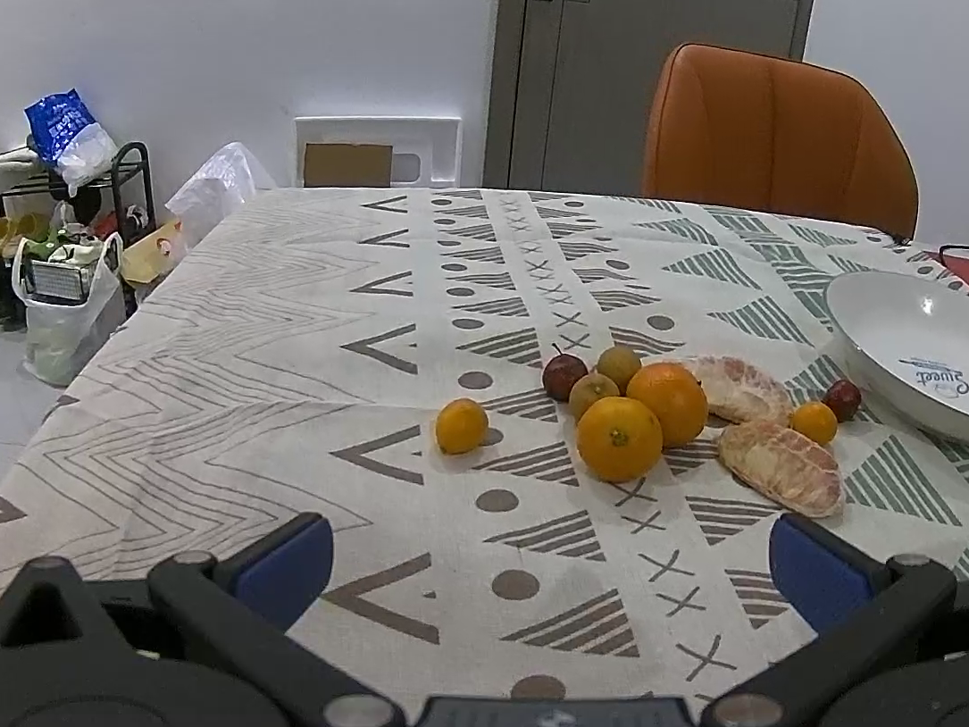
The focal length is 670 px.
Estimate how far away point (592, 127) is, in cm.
180.1
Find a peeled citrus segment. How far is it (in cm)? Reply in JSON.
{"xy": [766, 455], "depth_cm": 31.7}
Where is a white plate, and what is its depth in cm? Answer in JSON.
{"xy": [964, 371], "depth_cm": 43.4}
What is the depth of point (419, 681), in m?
0.207
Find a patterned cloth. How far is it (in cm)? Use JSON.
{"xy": [285, 374], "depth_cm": 34.4}
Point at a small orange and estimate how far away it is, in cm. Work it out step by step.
Pixel: (617, 435)
Opposite edges: (588, 409), (649, 469)
Size in pixels = sqrt((649 - 588)^2 + (469 - 409)^2) = 86 px
Physical size ≈ 3.9 cm
Distance = focal length * physical size / size in pixels = 670 * 3.9 / 86 = 30.4 cm
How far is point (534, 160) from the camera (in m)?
1.829
